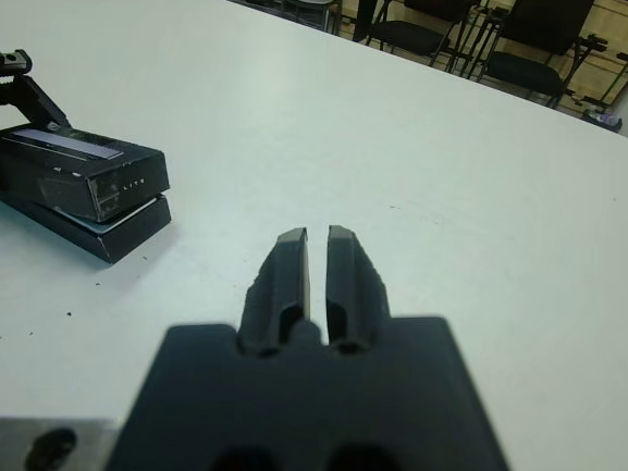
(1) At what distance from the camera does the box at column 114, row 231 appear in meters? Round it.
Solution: 0.18 metres
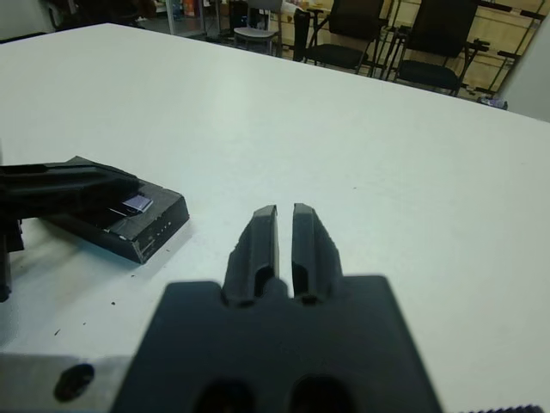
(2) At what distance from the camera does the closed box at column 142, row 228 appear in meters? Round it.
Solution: 0.17 metres
